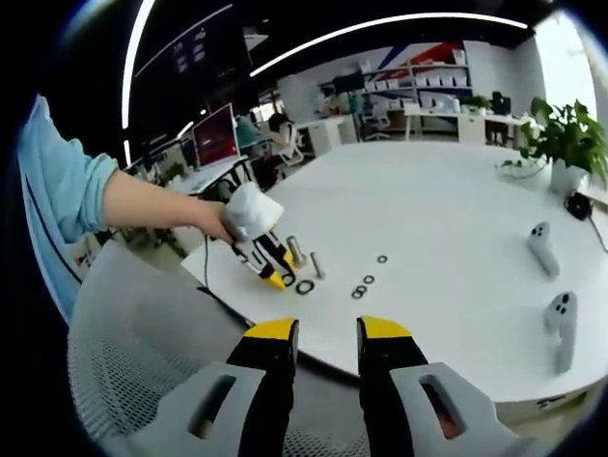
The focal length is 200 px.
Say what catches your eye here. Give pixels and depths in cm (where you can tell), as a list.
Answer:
- grey mesh chair (139, 344)
- potted plant (565, 142)
- studs (296, 249): 40.8 cm

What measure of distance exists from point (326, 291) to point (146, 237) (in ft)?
15.119

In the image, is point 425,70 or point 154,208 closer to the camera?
point 154,208

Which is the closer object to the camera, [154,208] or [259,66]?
[154,208]

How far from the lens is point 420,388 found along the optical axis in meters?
0.042

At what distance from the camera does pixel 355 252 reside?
408 mm

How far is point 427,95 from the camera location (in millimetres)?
3386

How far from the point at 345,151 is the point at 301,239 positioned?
82.8 centimetres

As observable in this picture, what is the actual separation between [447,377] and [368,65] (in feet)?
19.496

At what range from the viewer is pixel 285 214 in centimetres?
64.8

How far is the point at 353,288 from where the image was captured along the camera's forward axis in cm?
33.5

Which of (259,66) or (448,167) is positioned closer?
(448,167)

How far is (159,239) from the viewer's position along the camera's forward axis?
10.121ft

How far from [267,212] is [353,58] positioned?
19.565 ft

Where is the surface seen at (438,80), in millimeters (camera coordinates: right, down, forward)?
(2959, -3380, 2950)

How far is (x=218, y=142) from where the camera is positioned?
80.5 cm

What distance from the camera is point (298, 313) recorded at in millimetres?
326

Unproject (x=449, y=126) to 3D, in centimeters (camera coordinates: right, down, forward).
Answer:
(332.6, -241.1, 343.1)
